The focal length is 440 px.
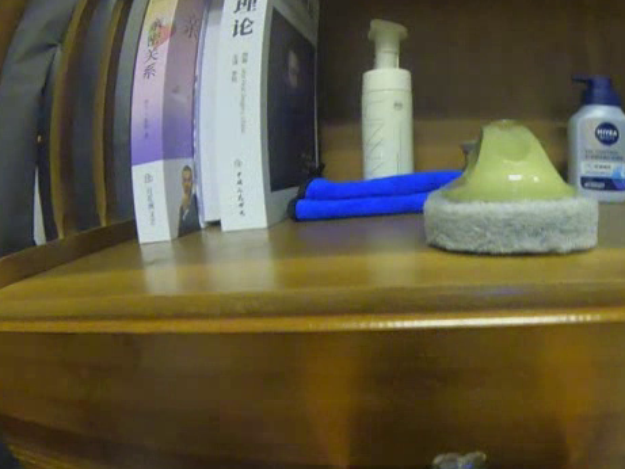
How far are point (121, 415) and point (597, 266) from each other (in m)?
0.187

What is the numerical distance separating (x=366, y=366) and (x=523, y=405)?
0.157ft

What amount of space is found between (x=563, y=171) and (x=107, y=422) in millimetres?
458

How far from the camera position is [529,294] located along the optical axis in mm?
111

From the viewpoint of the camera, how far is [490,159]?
17.1 centimetres

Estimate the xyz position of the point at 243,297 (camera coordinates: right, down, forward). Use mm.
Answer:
(-22, 21, 136)

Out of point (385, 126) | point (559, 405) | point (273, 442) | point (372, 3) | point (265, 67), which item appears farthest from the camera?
point (372, 3)

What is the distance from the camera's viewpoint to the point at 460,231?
0.158 metres

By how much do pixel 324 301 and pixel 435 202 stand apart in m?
0.075

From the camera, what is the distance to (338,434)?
0.125 m

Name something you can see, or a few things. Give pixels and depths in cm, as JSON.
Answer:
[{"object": "sponge", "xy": [510, 210], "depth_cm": 14.7}]

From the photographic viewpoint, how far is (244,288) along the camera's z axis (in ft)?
0.466

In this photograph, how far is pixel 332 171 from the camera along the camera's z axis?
1.568 ft

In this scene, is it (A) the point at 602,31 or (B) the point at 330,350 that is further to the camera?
(A) the point at 602,31

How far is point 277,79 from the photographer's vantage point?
0.337 metres

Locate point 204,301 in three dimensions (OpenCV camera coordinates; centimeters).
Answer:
(-3.6, 2.3, 14.1)

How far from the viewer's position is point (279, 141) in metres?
0.348

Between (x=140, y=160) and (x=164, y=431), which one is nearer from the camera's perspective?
(x=164, y=431)
